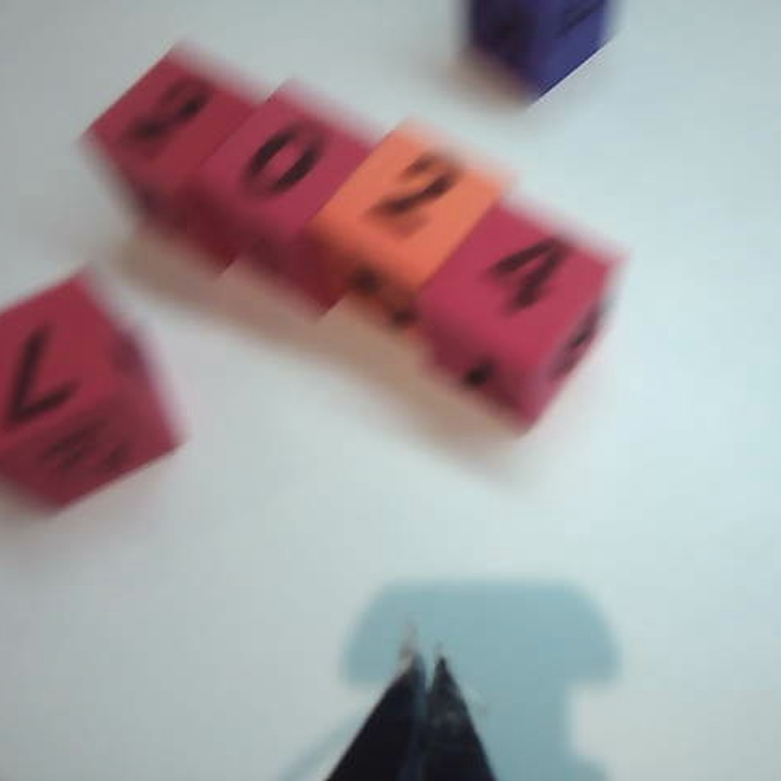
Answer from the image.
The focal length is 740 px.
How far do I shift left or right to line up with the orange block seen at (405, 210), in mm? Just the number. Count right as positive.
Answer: -27
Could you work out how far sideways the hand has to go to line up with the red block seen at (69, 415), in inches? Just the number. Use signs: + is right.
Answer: -5.1
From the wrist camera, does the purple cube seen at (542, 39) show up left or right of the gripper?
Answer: right
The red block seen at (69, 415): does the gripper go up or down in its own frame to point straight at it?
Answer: down
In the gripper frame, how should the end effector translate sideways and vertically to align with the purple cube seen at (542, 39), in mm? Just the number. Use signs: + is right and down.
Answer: 23, -43
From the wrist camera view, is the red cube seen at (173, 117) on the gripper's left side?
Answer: Yep
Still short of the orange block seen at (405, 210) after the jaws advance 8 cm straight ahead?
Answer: Yep
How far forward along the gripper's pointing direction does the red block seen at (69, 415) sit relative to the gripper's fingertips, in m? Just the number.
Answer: 0.131
